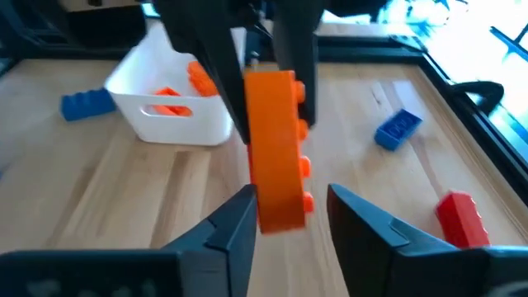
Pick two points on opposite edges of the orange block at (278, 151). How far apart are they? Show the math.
Real size ≈ 6.7 cm
Edges: (272, 71), (285, 230)
Size in the image = sqrt((285 - 272)^2 + (230 - 71)^2) = 160 px
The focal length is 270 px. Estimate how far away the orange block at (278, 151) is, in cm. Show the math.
Distance from the camera = focal length * real size / size in the image = 270 * 6.7 / 160 = 11.3 cm
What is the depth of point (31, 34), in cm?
46.7
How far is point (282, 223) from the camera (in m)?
0.111
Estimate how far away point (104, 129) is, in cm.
36.6
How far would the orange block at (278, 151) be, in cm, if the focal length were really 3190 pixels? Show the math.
Distance from the camera = focal length * real size / size in the image = 3190 * 6.7 / 160 = 133.6 cm
